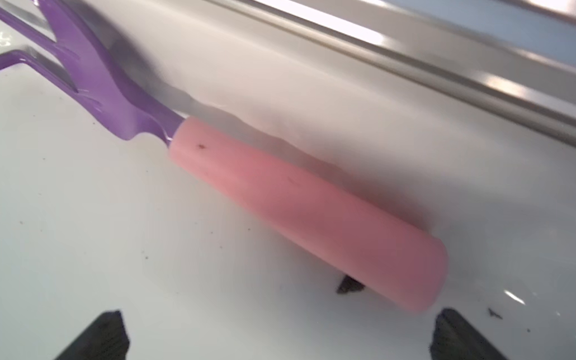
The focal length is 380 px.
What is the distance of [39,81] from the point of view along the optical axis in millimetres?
167

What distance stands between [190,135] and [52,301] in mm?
85

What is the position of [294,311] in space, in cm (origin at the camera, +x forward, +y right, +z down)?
(15.0, 0.2, 4.6)

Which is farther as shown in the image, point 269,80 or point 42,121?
point 42,121

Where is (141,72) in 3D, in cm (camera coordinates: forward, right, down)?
(15.1, -6.2, -4.3)

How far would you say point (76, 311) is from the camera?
15.1 cm

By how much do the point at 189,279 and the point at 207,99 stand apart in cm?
6.8

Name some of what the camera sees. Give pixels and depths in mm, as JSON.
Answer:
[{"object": "rake", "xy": [198, 157], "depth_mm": 138}]

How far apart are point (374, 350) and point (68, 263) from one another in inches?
4.90

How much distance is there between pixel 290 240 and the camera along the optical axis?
0.155m

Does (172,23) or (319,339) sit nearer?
(172,23)

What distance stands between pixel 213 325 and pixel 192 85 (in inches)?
3.43

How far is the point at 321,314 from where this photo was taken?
15.0 cm

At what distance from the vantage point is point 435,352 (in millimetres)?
107

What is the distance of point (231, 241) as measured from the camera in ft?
0.511

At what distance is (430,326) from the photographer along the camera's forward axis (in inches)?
5.82

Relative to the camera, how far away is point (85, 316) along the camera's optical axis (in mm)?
150
